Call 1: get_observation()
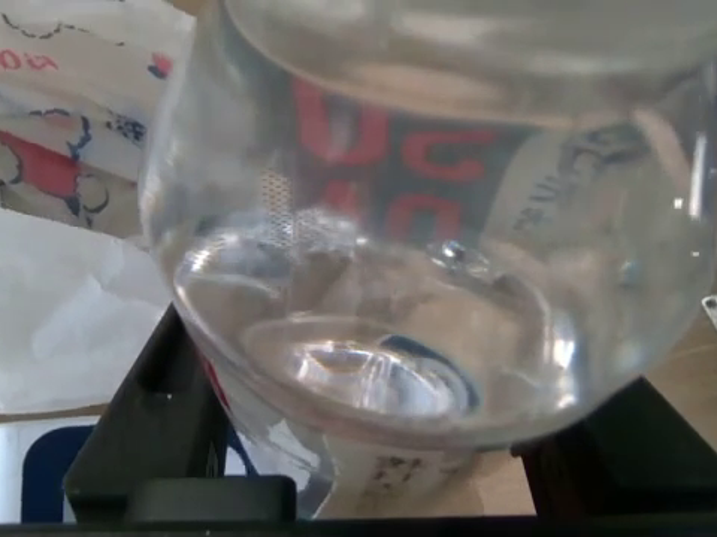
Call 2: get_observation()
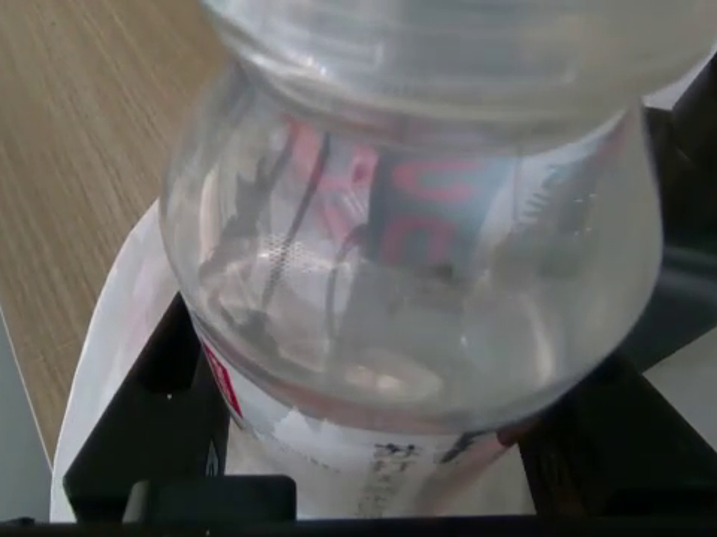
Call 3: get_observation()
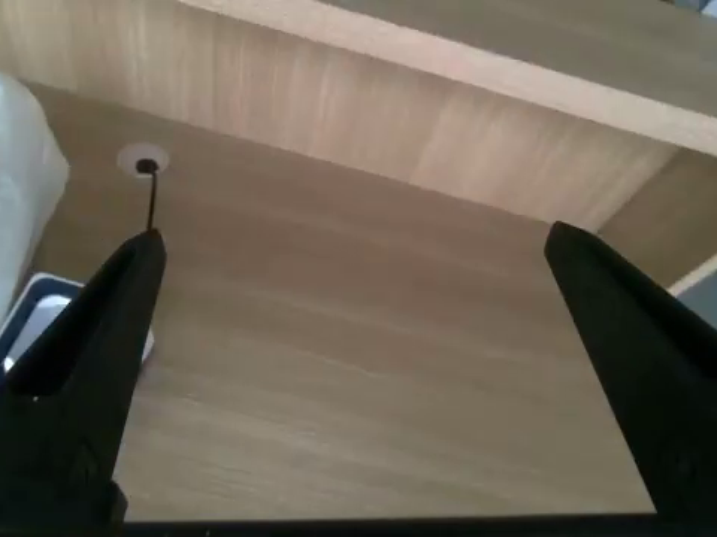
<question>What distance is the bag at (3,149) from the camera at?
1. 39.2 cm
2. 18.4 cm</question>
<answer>1</answer>
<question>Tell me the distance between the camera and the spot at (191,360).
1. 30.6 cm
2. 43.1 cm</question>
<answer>2</answer>
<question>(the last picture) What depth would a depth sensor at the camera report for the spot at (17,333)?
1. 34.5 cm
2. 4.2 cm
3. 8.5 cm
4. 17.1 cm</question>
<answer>1</answer>
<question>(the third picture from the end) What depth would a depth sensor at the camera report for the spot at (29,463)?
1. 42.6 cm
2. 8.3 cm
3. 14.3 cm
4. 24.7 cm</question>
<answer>3</answer>
